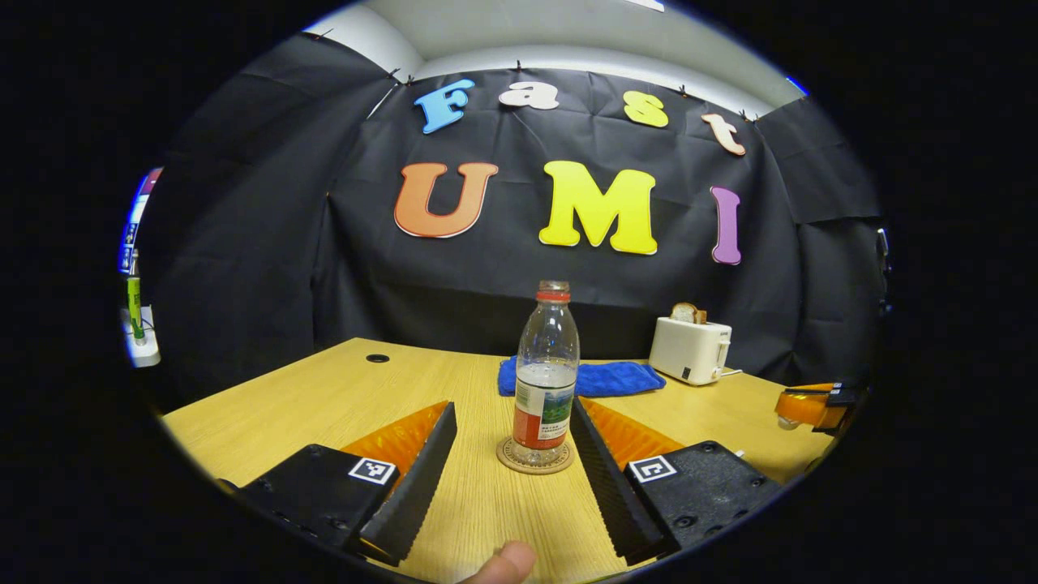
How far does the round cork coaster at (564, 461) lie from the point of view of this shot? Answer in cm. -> 21.6 cm or so.
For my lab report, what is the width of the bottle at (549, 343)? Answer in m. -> Best guess: 0.050 m.
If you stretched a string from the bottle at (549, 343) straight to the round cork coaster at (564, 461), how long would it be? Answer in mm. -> Looks like 159 mm.
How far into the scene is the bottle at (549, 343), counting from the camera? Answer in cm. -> I'd say 19.9 cm.
